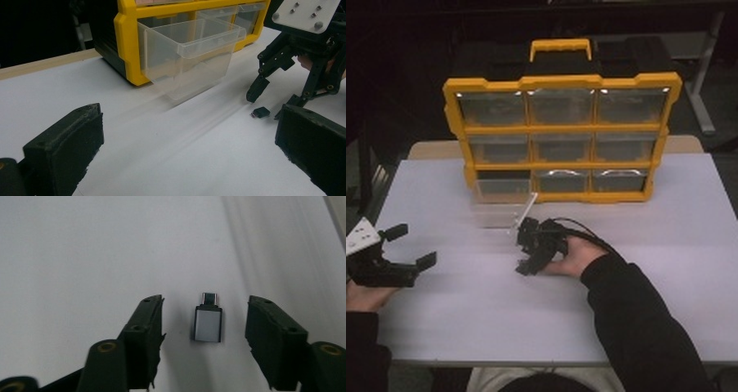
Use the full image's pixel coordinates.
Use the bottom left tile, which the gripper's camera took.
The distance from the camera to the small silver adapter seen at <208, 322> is 11.1 cm.
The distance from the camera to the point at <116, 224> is 13.6 cm.
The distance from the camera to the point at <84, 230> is 13.7 cm.
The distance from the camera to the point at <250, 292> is 11.7 cm.
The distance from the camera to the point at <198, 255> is 12.6 cm.
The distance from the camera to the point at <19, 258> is 13.7 cm.
